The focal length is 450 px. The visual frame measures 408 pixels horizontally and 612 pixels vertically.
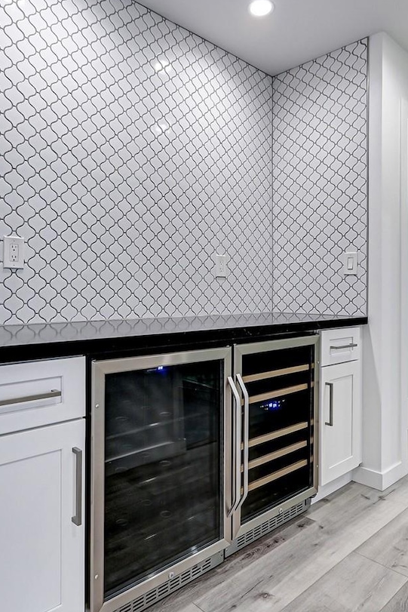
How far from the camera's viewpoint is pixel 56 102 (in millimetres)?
1923

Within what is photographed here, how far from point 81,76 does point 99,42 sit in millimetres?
209

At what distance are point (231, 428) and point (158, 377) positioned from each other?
1.26 ft

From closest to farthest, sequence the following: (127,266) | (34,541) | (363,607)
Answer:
(34,541)
(363,607)
(127,266)

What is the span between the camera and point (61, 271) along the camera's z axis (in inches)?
77.3

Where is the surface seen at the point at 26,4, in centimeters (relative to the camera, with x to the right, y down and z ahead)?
(-72, -123, 180)

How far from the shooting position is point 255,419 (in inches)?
77.5

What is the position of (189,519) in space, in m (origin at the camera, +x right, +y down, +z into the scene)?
(-0.05, 0.80, 1.73)

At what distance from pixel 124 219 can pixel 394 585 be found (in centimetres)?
190

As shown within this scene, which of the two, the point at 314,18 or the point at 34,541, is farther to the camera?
the point at 314,18

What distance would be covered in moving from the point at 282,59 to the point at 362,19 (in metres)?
0.57

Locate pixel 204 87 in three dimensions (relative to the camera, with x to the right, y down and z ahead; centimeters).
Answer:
(0, -127, 257)

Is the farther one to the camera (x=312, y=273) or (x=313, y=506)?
(x=312, y=273)

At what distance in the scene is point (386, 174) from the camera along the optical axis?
8.31 ft

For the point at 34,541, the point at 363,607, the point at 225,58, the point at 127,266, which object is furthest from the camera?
the point at 225,58

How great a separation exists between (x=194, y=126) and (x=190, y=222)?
0.55 metres

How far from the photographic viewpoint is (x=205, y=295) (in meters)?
2.60

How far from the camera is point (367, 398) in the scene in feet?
8.55

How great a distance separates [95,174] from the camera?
2.07m

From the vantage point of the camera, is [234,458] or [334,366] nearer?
[234,458]

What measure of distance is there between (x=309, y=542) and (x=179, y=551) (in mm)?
677

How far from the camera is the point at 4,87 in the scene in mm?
1758

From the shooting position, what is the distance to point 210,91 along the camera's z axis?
2.60 meters
